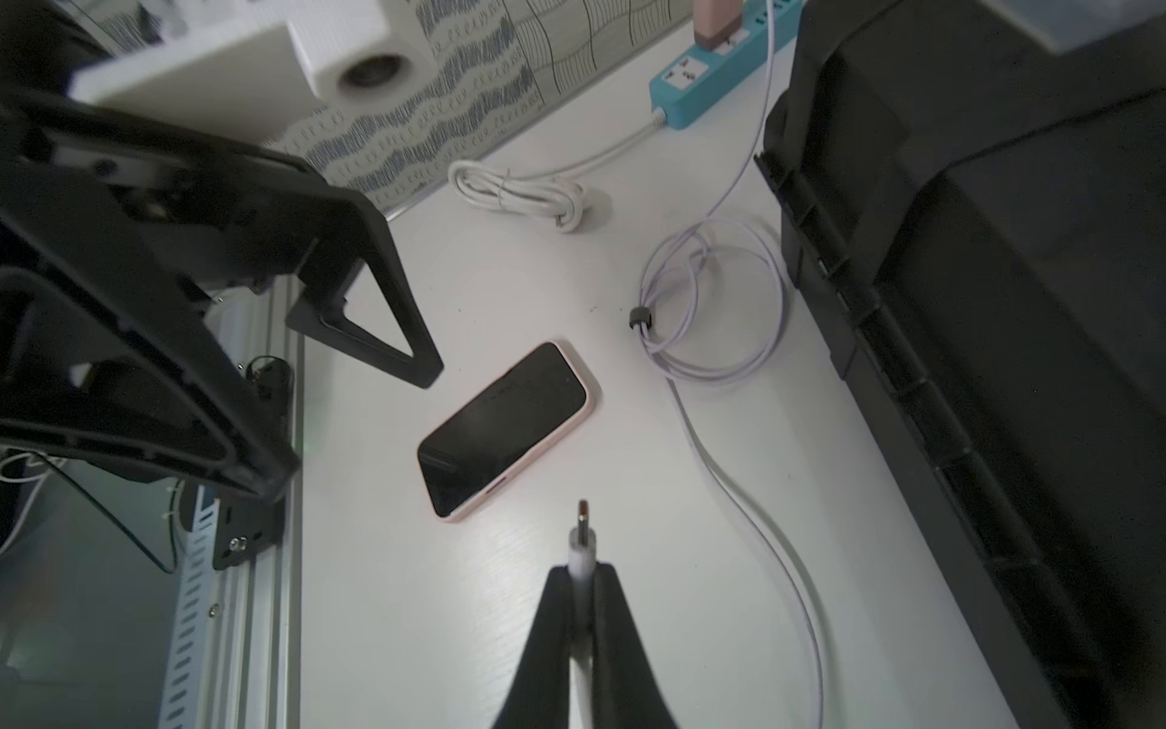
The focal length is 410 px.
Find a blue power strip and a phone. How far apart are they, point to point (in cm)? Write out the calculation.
Blue power strip: pixel (702, 74), depth ≈ 40.5 cm
Phone: pixel (532, 406), depth ≈ 33.8 cm
Offset in the image plane ≈ 34.0 cm
Depth offset = 40.5 - 33.8 = 6.7 cm
Straight-line distance = √(offset in the image plane² + depth offset²) = √(34.0² + 6.7²) = 34.7 cm
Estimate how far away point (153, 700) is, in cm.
34.5
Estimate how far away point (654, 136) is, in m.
0.435
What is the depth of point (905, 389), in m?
0.165
